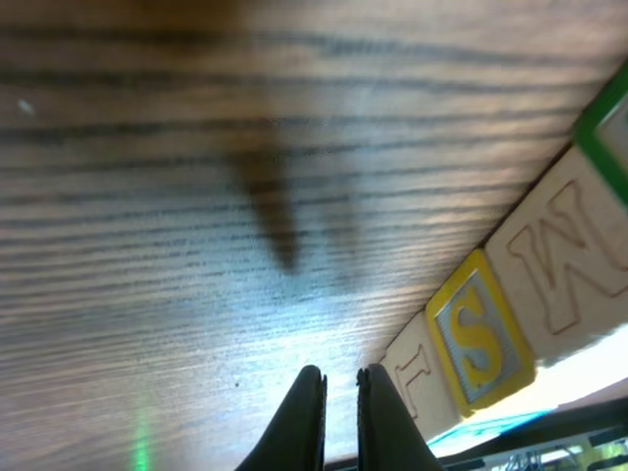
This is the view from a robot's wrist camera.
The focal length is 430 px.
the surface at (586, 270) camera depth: 7 cm
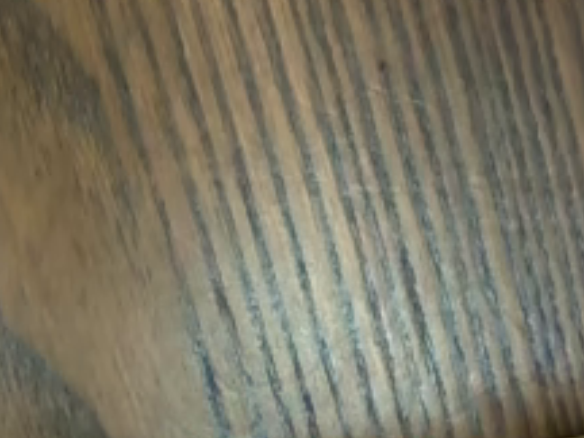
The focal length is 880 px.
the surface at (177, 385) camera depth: 10 cm
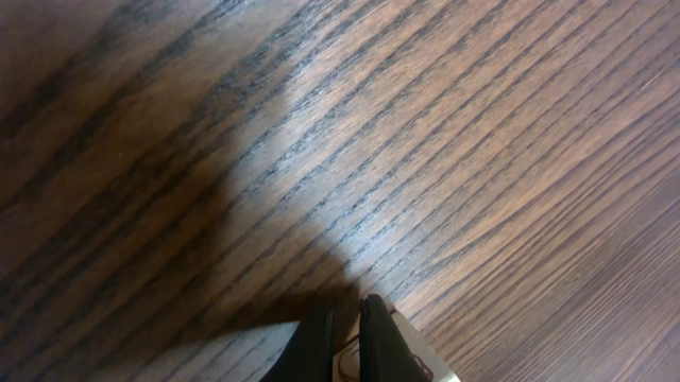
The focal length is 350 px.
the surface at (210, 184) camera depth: 8 cm
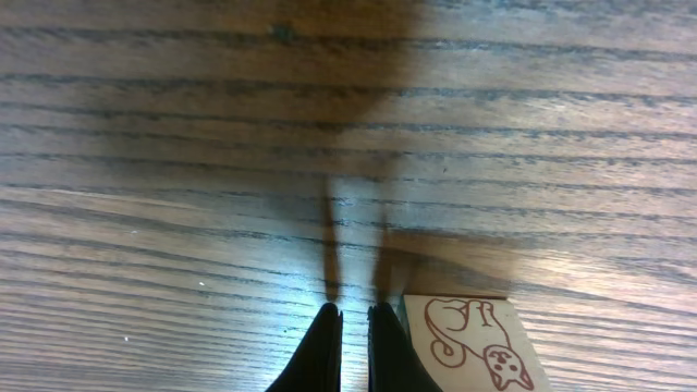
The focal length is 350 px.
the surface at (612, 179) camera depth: 8 cm
